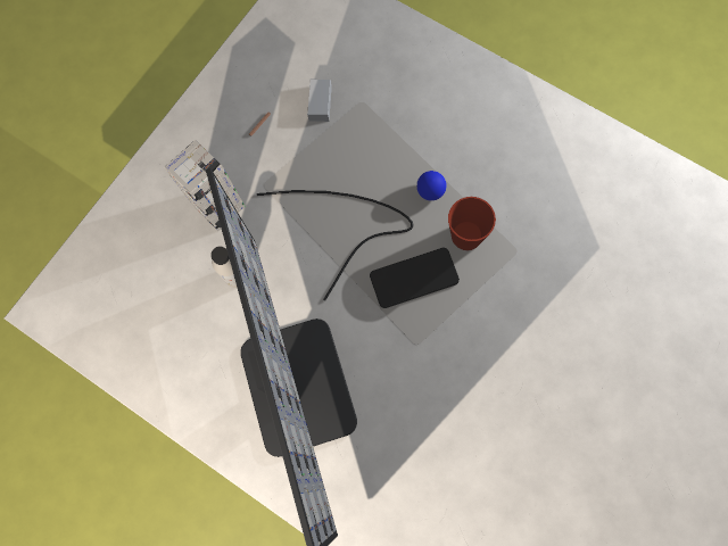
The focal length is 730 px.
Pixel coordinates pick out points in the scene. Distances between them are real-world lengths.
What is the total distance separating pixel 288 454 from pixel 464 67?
0.917 metres

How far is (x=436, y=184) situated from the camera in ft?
4.449

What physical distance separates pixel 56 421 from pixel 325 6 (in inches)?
52.48

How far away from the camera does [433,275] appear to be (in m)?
1.357

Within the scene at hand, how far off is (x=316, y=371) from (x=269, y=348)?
308 millimetres

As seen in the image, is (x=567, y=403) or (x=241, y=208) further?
(x=241, y=208)

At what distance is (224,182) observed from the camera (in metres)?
1.284

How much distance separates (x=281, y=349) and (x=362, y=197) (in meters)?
0.376

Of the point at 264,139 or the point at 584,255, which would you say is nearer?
the point at 584,255

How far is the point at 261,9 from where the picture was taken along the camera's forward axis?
153.9cm

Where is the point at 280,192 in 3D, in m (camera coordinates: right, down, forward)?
(-0.163, -0.156, 1.419)

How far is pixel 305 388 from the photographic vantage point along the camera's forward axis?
1.311m

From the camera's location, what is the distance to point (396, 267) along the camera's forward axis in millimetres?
1364

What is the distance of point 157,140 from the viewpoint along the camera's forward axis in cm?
146.7

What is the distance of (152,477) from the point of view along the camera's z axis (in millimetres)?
1972

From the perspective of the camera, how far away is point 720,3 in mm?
2283

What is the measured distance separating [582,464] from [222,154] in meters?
0.894

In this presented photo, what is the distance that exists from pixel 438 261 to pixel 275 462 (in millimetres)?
469

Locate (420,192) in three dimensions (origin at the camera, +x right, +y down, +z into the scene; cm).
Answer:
(10.6, -15.1, 137.4)

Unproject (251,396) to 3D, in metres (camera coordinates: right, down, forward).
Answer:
(-0.201, 0.222, 1.312)
